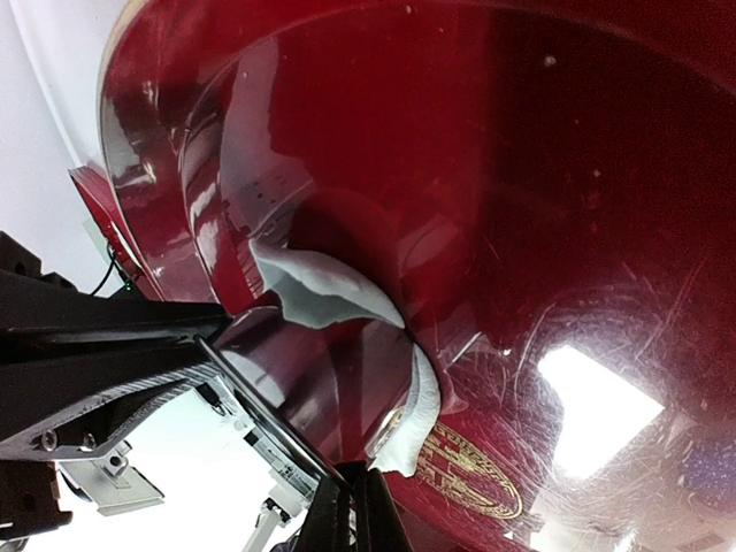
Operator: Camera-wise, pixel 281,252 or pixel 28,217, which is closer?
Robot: pixel 281,252
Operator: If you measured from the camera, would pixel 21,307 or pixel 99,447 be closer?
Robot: pixel 21,307
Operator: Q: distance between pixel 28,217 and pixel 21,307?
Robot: 0.573 m
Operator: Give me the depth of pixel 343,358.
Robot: 0.094 m
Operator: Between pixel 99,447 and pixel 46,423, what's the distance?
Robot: 0.039 m
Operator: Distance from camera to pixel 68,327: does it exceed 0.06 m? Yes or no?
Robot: yes
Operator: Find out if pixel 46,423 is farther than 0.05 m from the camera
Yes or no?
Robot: yes
